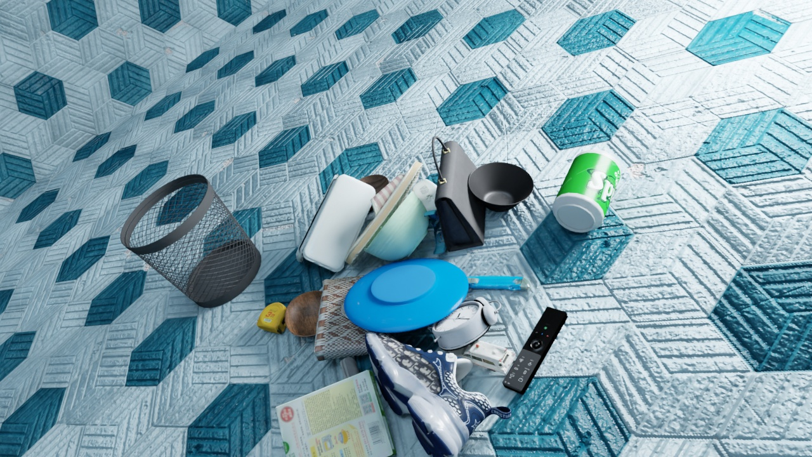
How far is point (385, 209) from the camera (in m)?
1.184
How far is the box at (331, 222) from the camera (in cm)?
126.9
